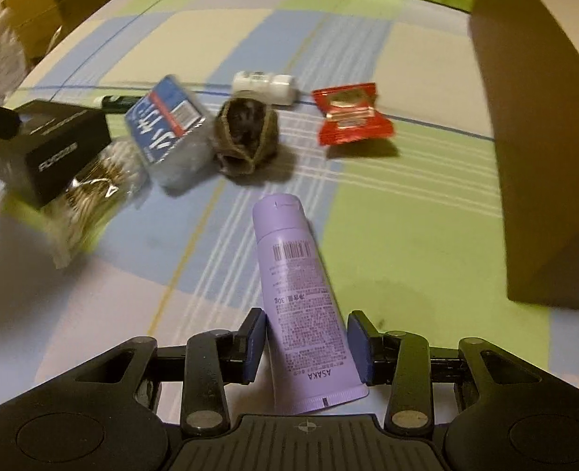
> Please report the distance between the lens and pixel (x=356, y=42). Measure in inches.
12.4 inches.
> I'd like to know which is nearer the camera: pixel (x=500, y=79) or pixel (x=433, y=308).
Pixel (x=433, y=308).
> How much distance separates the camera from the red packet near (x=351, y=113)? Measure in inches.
8.9 inches.
